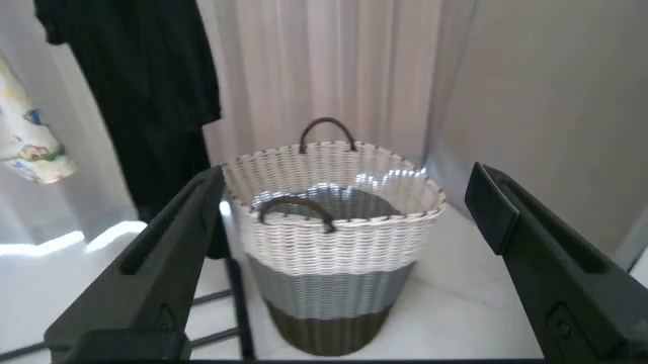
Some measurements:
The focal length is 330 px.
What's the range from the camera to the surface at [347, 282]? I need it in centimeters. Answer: 68.5 cm or so.
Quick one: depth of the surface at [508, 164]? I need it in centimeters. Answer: That's 115.8 cm.
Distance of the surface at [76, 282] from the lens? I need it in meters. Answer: Approximately 1.056 m.
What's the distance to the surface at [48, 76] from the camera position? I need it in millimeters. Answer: Looks like 979 mm.
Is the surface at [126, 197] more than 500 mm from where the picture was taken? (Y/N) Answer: Y
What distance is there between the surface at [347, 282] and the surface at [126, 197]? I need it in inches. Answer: Close to 38.8 in.
